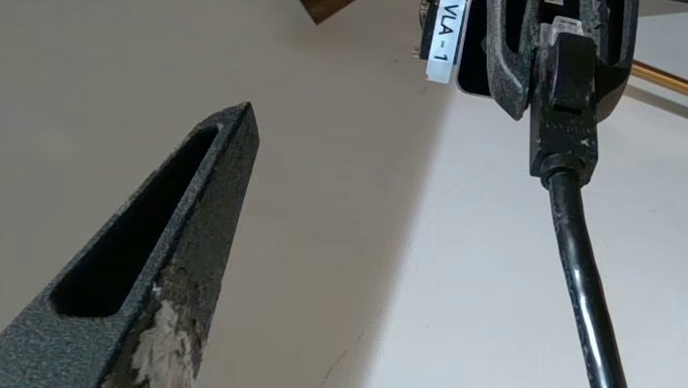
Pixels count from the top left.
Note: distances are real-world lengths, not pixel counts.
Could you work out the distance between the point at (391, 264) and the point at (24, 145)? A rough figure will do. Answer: 24 centimeters.
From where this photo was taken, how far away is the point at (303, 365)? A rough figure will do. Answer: 41 centimeters.
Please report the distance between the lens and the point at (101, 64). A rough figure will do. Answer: 48 centimeters.
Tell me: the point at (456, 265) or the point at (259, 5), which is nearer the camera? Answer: The point at (456, 265).
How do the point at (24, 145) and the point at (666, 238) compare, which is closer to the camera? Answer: The point at (24, 145).
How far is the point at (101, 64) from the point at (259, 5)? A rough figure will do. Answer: 13 centimeters.
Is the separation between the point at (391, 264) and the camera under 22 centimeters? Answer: No.
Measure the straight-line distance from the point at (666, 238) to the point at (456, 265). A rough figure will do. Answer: 20 centimeters.
